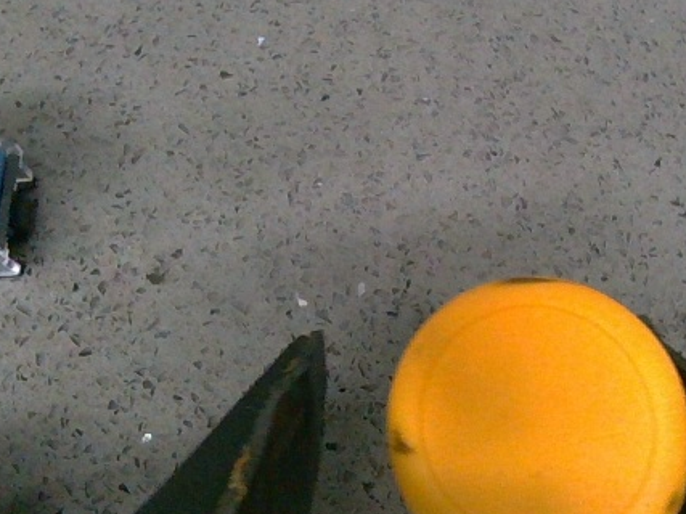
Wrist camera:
How far to the left or right of where the gripper is pointing is the yellow button? Use a full sentence.
The lateral move that lines the hand up with the yellow button is 0.7cm to the right.
Distance of the yellow button from the lens? Use a full sentence.
From where the picture was taken, the yellow button is about 7.6cm away.
